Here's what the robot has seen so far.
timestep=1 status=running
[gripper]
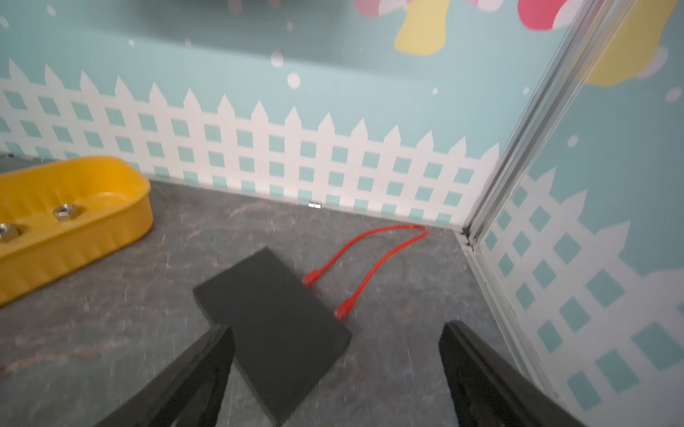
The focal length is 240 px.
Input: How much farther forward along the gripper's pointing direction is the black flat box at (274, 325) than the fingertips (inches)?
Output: The black flat box at (274, 325) is 4.4 inches ahead.
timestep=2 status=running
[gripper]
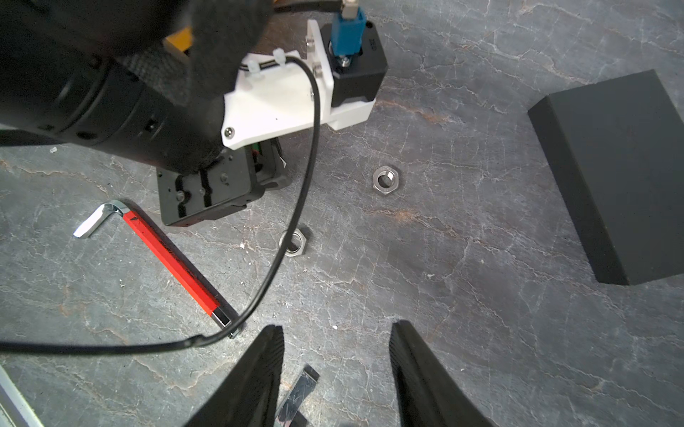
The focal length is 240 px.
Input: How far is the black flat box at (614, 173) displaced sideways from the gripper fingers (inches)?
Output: 9.1 inches to the right to line up with the black flat box at (614, 173).
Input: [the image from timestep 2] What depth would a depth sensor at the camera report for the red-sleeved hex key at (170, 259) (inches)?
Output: The camera is 8.7 inches from the red-sleeved hex key at (170, 259).
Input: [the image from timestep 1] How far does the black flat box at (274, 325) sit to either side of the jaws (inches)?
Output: About 2.7 inches to the left, I think.
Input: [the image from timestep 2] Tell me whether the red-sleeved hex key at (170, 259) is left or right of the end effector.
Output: left
